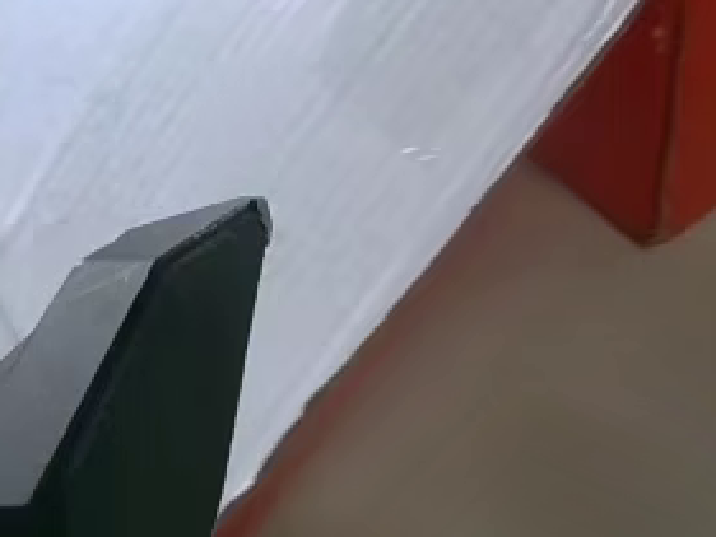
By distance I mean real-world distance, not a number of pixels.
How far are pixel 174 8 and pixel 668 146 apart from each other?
10.5 centimetres

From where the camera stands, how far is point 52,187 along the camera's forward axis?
0.723ft

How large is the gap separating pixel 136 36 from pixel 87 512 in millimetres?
163

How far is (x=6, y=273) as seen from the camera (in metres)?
0.223

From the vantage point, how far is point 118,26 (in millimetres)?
219

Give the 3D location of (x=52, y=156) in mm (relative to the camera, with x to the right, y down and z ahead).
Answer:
(-64, -24, 222)

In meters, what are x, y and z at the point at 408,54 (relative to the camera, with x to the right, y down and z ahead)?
(0.009, -0.037, 0.171)

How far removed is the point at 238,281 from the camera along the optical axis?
0.097m

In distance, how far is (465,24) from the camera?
0.165 meters

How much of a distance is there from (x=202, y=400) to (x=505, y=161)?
0.079m

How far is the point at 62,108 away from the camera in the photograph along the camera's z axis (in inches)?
8.81

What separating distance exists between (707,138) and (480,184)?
0.233ft

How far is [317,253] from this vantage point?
0.559ft

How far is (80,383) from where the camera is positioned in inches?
2.77

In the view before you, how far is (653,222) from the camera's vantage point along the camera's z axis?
0.697ft

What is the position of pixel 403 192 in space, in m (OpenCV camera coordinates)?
(0.008, -0.012, 0.163)

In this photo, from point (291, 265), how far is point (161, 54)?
0.063 metres
